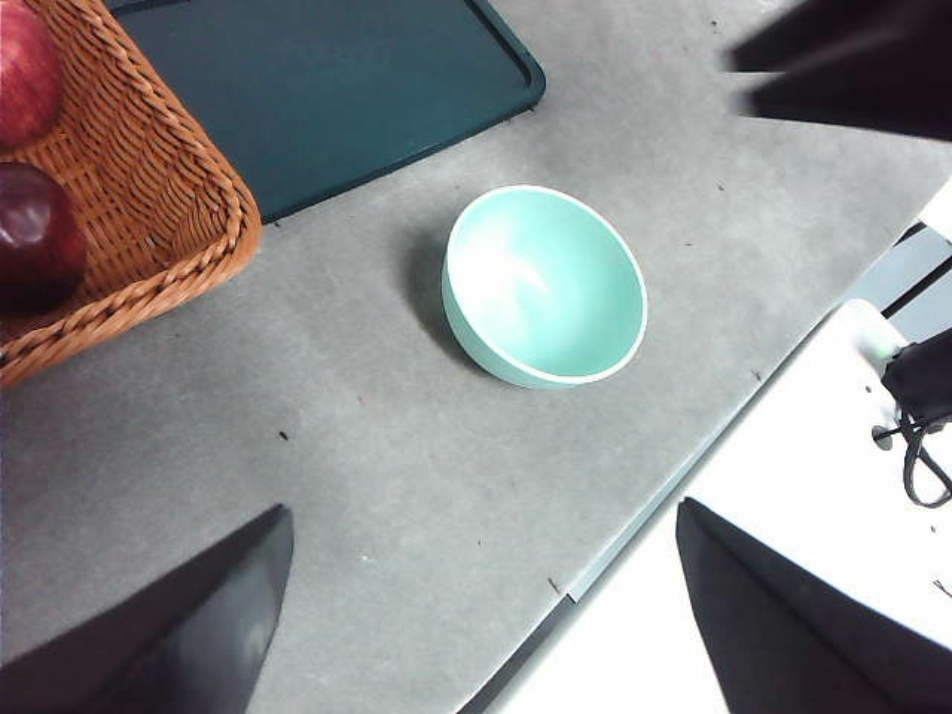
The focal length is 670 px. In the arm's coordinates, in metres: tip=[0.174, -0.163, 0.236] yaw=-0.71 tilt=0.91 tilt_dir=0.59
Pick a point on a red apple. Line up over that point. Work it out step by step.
Red apple: at (40, 238)
Going straight down, the gripper lands at: (331, 647)
Gap right in the image ≈ -0.140 m
Gap up in the image ≈ 0.140 m
Image right, in the arm's axes = (cos(yaw), sin(yaw)) = (cos(-0.71), sin(-0.71)) = (0.758, -0.652)
Image up, in the arm's axes = (-sin(yaw), cos(yaw)) = (0.652, 0.758)
Move = gap right × image right + gap up × image up = -0.140 × (0.758, -0.652) + 0.140 × (0.652, 0.758) = (-0.015, 0.197) m
Target = tip + move = (0.174, -0.163) + (-0.015, 0.197) = (0.159, 0.034) m
Distance to move = √((-0.015)² + 0.197²) = 0.198 m
Already lined up (within 0.02 m)? 0.198 ≥ 0.02, so no
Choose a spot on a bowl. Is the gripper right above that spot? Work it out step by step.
Bowl: at (543, 283)
Going straight down, the gripper lands at: (331, 647)
Gap right in the image ≈ 0.110 m
Gap up in the image ≈ 0.220 m
Image right, in the arm's axes = (cos(yaw), sin(yaw)) = (cos(-0.71), sin(-0.71)) = (0.758, -0.652)
Image up, in the arm's axes = (-sin(yaw), cos(yaw)) = (0.652, 0.758)
Move = gap right × image right + gap up × image up = 0.110 × (0.758, -0.652) + 0.220 × (0.652, 0.758) = (0.227, 0.095) m
Target = tip + move = (0.174, -0.163) + (0.227, 0.095) = (0.401, -0.068) m
Distance to move = √(0.227² + 0.095²) = 0.246 m
Lined up (within 0.02 m)? 0.246 ≥ 0.02, so no
